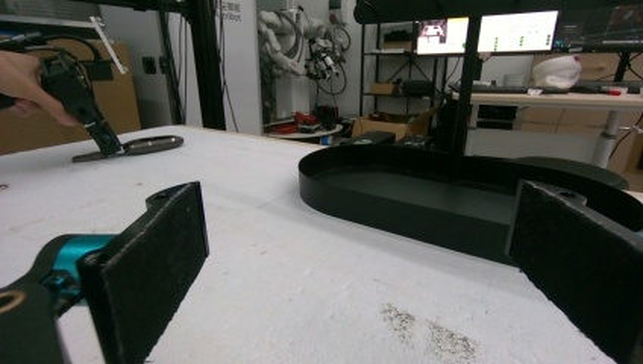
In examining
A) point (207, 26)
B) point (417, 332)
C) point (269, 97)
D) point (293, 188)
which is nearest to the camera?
point (417, 332)

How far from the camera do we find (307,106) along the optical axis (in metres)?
3.35

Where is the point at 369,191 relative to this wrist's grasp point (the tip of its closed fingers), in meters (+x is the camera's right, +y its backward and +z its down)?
(0.043, -0.244, 0.005)

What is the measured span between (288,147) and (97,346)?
1.310ft

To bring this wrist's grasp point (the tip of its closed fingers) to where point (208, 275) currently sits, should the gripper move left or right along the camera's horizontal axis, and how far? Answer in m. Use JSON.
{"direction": "left", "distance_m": 0.085}

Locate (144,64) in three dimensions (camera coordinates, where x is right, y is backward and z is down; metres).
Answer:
(-1.173, -2.176, -0.778)

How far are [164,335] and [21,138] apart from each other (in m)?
1.98

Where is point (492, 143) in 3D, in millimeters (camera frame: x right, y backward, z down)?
(910, -1751, -204)

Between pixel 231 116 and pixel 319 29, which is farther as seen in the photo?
pixel 319 29

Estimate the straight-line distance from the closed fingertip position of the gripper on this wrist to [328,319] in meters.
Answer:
0.10

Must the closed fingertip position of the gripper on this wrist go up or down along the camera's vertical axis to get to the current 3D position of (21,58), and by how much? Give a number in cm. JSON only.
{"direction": "up", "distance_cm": 15.8}

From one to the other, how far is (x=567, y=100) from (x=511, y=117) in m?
0.79

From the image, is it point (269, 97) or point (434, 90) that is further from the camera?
point (269, 97)

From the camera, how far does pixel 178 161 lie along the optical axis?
1.539ft

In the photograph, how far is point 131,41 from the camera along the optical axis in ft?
7.11

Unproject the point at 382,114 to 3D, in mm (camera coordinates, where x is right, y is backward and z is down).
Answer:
(563, -3022, -614)

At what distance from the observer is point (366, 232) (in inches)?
10.69

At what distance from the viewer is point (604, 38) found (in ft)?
4.55

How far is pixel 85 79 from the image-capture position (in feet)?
1.44

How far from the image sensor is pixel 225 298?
20.0 cm

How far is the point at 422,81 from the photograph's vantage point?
2.91 meters

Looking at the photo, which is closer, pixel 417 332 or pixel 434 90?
pixel 417 332

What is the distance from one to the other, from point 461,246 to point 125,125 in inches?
82.27

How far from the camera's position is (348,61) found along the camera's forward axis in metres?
3.40

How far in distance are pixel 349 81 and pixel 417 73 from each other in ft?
2.31

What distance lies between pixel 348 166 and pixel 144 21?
224.2cm

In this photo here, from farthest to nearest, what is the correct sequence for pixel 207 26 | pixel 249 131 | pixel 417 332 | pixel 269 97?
pixel 269 97, pixel 249 131, pixel 207 26, pixel 417 332
